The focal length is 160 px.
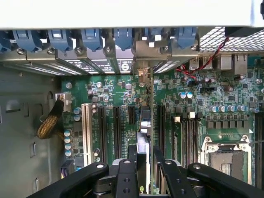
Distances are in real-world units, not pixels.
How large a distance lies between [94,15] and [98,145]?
18.7cm

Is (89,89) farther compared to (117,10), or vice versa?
(89,89)

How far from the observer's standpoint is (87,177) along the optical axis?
0.09 m

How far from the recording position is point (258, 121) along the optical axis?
0.23m

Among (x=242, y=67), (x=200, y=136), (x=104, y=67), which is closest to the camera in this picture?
(x=104, y=67)

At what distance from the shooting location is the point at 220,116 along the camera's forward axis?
9.05 inches

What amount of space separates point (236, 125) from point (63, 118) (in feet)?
0.80

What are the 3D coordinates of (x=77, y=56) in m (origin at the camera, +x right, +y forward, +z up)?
(-0.039, 0.116, 0.032)

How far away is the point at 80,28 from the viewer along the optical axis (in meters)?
0.07

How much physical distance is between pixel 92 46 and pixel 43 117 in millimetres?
125

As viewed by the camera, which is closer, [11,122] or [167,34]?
[167,34]

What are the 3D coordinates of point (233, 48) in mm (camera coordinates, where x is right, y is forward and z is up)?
(110, 174, 57)

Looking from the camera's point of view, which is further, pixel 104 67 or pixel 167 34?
pixel 104 67

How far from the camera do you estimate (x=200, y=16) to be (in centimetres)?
7.4

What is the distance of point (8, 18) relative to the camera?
0.07 metres

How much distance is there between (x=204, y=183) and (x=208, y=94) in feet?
0.53

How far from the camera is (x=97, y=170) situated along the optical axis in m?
0.10

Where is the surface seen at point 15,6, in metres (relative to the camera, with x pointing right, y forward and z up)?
(-0.050, 0.069, 0.041)

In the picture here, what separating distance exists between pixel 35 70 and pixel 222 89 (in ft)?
0.77

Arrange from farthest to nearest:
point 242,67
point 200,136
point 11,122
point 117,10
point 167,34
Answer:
point 200,136 > point 242,67 > point 11,122 > point 167,34 > point 117,10

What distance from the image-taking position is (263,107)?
0.23 meters

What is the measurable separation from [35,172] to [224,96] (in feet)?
0.84

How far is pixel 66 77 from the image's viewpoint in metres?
0.22
